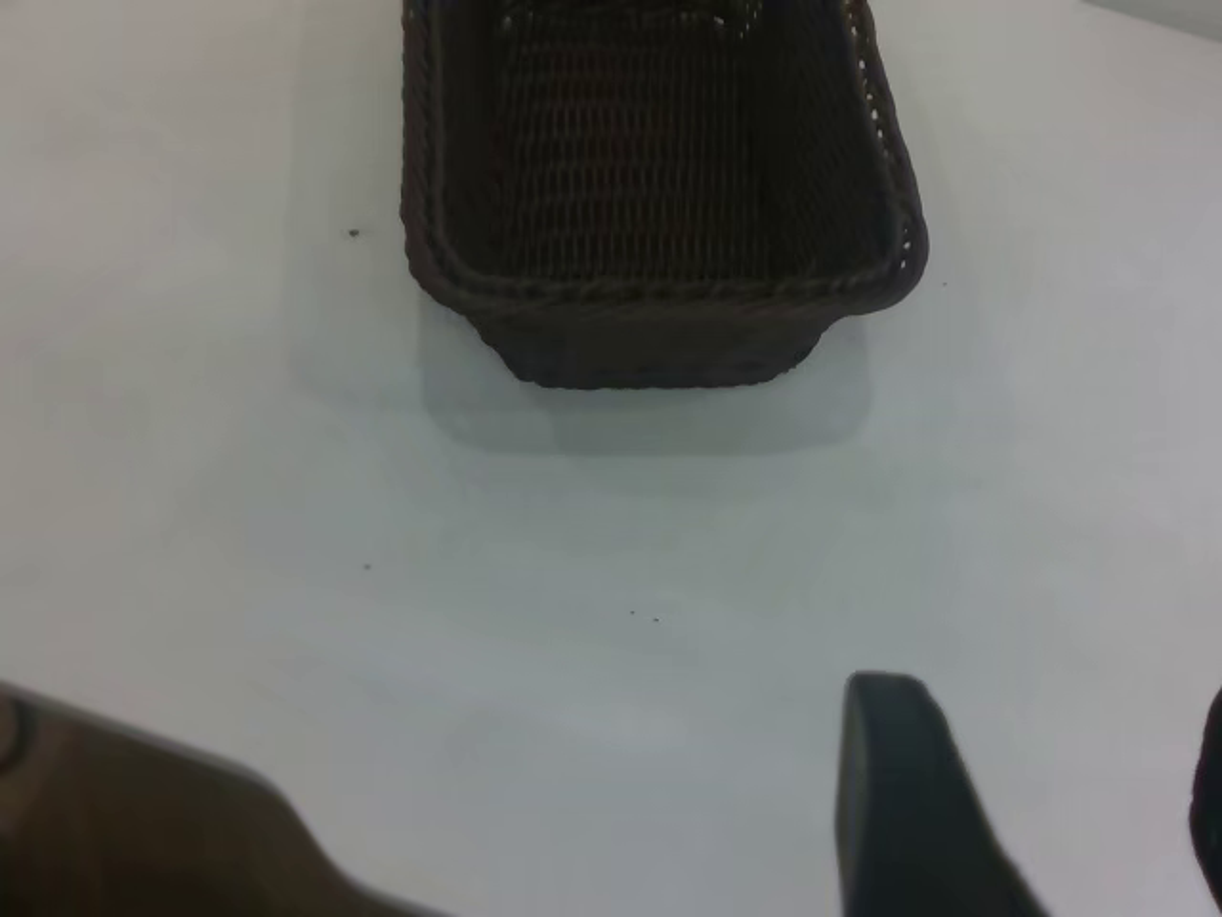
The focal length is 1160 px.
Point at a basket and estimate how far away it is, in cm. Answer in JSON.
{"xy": [655, 190], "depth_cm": 56.1}
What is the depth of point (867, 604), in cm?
46.9
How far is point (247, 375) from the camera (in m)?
0.495
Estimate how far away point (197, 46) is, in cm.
58.9
